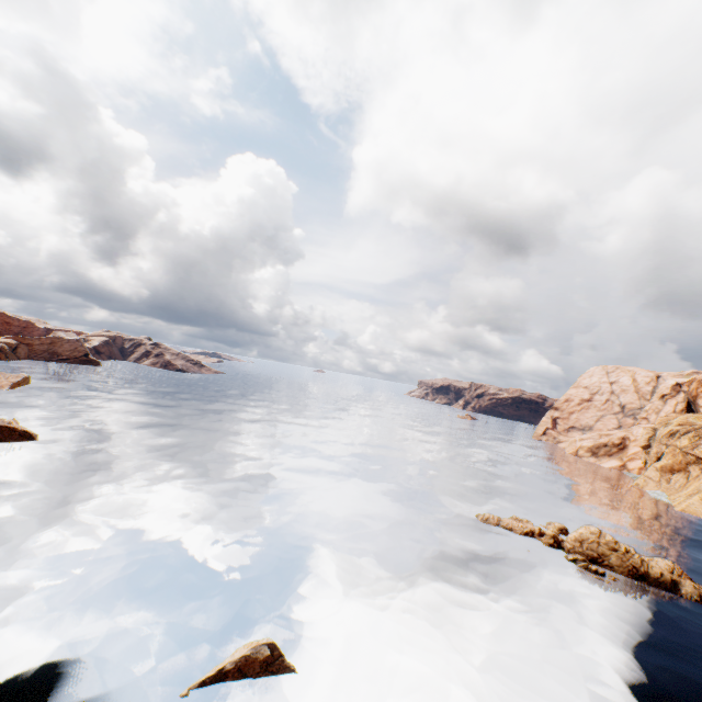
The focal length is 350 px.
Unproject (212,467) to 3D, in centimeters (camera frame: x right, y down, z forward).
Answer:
(-1471, 1239, 3722)

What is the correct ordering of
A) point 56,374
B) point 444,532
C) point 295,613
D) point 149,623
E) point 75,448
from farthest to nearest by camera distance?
point 56,374
point 75,448
point 444,532
point 295,613
point 149,623

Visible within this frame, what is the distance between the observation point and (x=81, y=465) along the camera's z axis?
32.1 metres

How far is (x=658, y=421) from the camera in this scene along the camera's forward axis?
240ft

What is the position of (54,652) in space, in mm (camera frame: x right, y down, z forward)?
(-11762, 11936, 13914)

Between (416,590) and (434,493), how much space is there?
66.8 ft

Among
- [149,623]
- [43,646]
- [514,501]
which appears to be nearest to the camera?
[43,646]

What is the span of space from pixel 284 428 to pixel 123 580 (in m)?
44.6

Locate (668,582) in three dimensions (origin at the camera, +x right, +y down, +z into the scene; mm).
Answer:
(24709, 18052, 27312)

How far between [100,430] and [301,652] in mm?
39907

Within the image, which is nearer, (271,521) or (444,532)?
(271,521)

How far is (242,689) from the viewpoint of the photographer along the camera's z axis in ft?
45.0

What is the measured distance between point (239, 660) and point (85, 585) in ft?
31.3

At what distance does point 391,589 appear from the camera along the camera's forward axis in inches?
848

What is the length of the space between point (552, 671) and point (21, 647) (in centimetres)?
2351

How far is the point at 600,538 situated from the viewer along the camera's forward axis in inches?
1194

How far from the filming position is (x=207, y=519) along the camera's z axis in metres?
26.2

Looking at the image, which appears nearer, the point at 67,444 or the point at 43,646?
the point at 43,646

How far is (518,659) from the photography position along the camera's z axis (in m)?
17.7

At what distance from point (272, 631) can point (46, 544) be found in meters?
14.4

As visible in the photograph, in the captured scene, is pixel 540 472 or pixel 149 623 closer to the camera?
pixel 149 623

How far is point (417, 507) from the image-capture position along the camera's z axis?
35.9 meters

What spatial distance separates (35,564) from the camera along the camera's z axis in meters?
18.6
